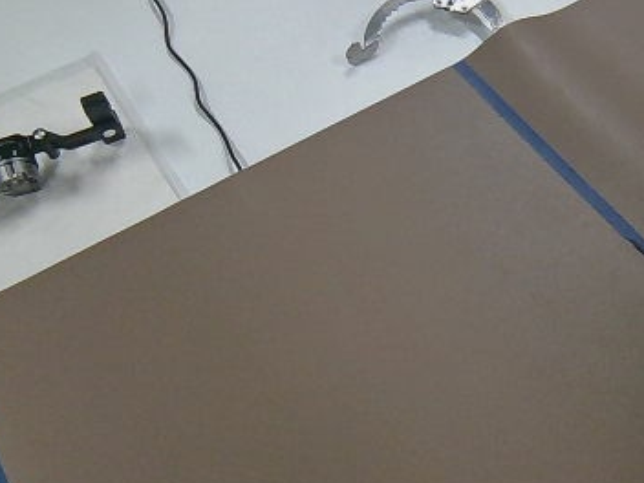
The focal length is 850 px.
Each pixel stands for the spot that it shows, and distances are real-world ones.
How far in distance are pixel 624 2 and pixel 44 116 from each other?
1.689 feet

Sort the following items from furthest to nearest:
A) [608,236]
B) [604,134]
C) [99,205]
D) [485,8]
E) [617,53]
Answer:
[485,8], [99,205], [617,53], [604,134], [608,236]

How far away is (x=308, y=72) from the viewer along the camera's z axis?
0.814m

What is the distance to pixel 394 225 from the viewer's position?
0.566 m

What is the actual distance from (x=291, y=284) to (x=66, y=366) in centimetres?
14.5

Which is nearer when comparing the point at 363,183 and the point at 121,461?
the point at 121,461

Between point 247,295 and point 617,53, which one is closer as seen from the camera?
point 247,295

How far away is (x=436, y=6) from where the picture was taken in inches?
32.27

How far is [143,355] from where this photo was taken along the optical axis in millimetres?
533

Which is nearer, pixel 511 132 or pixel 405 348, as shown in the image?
pixel 405 348

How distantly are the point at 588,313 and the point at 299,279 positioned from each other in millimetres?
184

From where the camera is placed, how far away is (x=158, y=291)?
56.0cm

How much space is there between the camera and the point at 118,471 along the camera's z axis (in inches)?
19.27

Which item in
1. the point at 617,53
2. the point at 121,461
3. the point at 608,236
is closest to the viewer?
the point at 121,461

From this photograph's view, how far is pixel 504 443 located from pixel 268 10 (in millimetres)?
552

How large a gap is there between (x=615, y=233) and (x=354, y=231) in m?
0.171

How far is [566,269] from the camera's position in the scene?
0.527 meters

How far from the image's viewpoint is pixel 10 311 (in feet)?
1.854

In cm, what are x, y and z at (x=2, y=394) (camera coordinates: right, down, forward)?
(-19.1, 9.3, 53.0)

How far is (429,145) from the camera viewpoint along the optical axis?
60.2 cm

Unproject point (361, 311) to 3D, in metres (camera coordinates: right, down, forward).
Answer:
(0.024, 0.044, 0.530)

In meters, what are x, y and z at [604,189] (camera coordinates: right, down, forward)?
(0.189, -0.036, 0.560)

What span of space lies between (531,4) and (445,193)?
1.129 feet
